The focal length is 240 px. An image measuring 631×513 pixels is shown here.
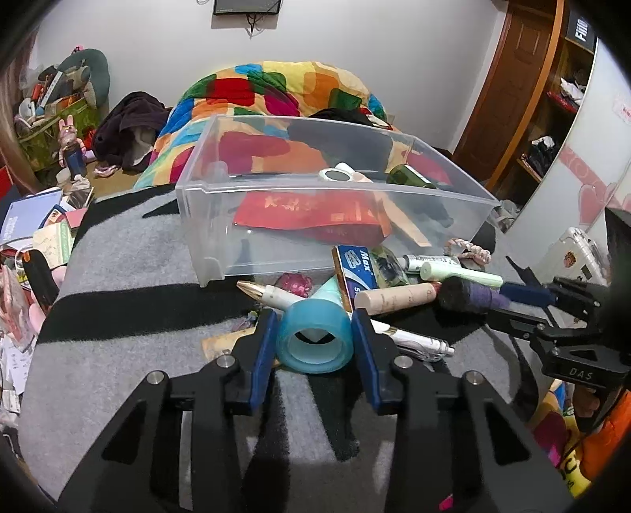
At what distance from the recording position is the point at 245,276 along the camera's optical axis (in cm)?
16.2

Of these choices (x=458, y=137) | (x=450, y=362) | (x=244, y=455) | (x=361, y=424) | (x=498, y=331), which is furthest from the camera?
(x=458, y=137)

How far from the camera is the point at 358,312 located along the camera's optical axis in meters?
0.11

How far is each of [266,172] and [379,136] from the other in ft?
0.47

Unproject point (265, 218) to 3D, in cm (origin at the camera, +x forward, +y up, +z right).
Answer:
(13.0, 2.0, -2.8)

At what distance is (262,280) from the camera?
162 mm

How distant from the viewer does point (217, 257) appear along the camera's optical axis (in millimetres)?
141

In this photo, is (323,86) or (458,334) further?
(323,86)

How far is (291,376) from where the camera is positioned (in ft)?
0.39

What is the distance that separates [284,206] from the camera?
128 mm

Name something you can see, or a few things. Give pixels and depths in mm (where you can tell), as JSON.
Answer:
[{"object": "red packet", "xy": [307, 217], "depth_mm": 138}, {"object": "colourful quilt", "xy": [276, 87], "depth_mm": 671}, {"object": "blue Max box", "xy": [354, 272], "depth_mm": 151}, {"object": "teal tape roll", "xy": [316, 339], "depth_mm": 130}, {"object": "wooden door", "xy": [512, 78]}, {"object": "clear plastic bin", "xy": [205, 221]}]

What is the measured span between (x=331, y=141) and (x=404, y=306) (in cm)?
20.4

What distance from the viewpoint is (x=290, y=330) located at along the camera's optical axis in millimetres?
109

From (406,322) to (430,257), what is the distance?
0.07m

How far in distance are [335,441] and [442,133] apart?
103.30 inches

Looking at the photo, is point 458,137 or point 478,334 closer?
point 478,334

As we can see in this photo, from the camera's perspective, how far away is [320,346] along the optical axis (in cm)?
12.6

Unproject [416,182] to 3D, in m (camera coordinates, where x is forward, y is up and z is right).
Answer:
(0.245, 0.080, 0.111)
